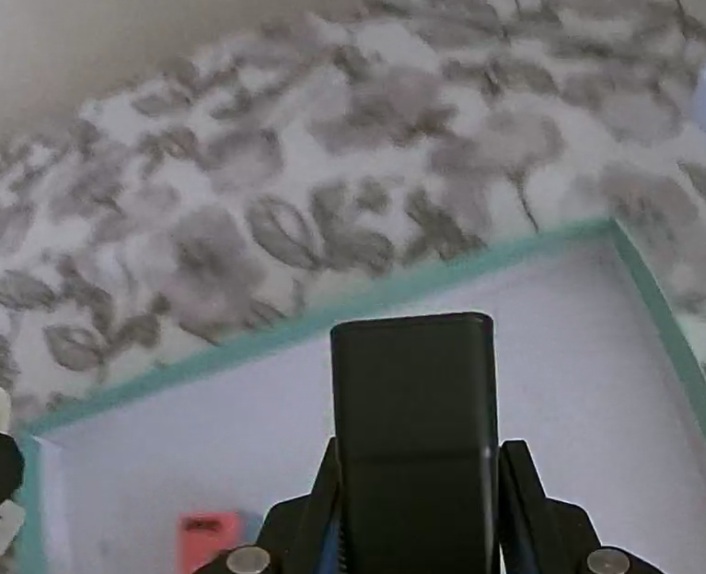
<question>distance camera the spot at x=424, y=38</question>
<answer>0.322 metres</answer>
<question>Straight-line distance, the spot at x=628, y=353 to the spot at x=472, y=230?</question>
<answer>0.086 metres</answer>
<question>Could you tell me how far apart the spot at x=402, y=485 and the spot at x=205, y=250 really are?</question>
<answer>0.220 metres</answer>
